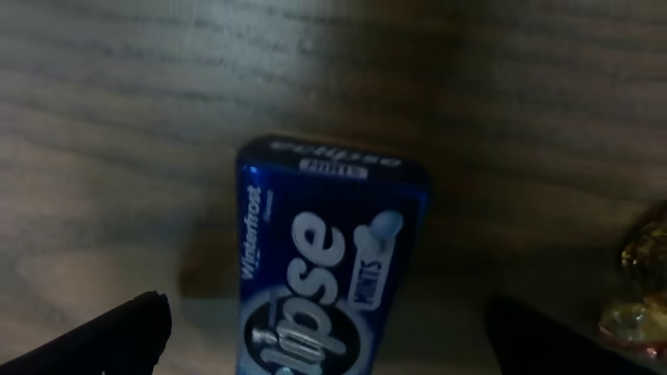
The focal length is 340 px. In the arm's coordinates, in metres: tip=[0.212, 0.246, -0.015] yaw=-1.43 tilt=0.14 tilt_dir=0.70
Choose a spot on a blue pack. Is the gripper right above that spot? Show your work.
Blue pack: at (317, 259)
Spot straight below the gripper: (332, 295)
Offset right in the image ≈ -0.002 m
Offset up in the image ≈ 0.023 m
Image right, in the arm's axes = (cos(yaw), sin(yaw)) = (cos(-1.43), sin(-1.43)) = (0.140, -0.990)
Image up, in the arm's axes = (-sin(yaw), cos(yaw)) = (0.990, 0.140)
Move = offset right * image right + offset up * image up = -0.002 * (0.140, -0.990) + 0.023 * (0.990, 0.140) = (0.022, 0.005) m
Goal = tip + move = (0.212, 0.246) + (0.022, 0.005) = (0.234, 0.251) m
Length of the move = sqrt(0.022^2 + 0.005^2) = 0.023 m
Lined up (within 0.02 m)? 0.023 >= 0.02, so no
